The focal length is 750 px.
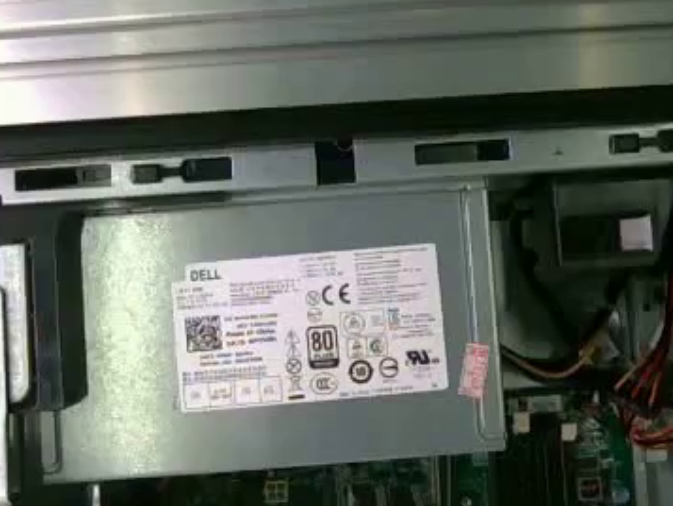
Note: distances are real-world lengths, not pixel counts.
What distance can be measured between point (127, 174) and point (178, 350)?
52mm

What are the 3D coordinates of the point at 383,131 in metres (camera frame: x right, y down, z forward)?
(0.013, -0.034, 0.207)

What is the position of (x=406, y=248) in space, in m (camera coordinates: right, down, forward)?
(0.020, -0.001, 0.217)

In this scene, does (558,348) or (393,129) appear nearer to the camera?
(393,129)

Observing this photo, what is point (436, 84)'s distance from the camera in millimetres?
379

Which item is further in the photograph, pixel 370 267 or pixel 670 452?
pixel 670 452

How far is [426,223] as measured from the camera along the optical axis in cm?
21.7

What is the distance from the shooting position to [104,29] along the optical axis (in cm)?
37.5

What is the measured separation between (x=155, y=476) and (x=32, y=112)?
0.23 meters

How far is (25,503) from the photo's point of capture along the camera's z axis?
0.689ft

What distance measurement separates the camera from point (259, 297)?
0.22 metres

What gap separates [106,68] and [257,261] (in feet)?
0.68

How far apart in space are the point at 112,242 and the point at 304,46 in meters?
0.20

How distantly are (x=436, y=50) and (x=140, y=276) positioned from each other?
225 millimetres

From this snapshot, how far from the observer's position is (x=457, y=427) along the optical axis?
0.709 ft

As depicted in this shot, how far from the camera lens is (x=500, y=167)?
20.9cm

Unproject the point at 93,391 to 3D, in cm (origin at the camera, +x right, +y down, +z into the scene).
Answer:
(-6.9, 3.9, 21.4)

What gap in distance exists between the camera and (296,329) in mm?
216

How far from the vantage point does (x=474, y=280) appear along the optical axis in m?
0.22

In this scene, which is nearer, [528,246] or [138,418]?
[138,418]

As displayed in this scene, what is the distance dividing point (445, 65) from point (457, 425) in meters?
0.22
